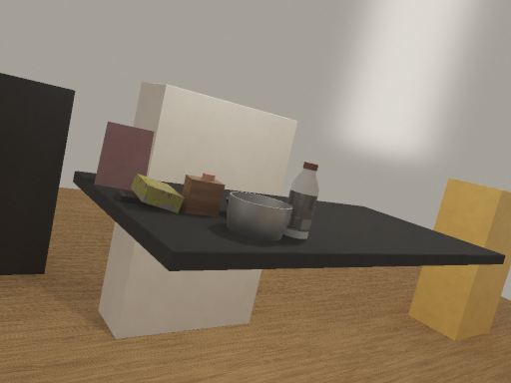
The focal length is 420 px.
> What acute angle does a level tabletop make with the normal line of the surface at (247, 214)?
Approximately 5°.
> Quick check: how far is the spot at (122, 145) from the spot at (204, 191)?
Approximately 0.249 m.
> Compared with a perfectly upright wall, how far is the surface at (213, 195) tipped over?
Approximately 0°.
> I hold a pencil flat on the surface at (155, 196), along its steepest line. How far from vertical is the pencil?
Approximately 0°.
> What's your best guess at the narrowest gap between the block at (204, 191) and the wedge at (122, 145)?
Approximately 0.107 m.
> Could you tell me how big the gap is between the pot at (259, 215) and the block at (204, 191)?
Approximately 0.034 m.
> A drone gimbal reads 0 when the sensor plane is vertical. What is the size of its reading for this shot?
Approximately 8°.
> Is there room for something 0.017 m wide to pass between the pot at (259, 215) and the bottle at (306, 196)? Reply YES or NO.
NO.
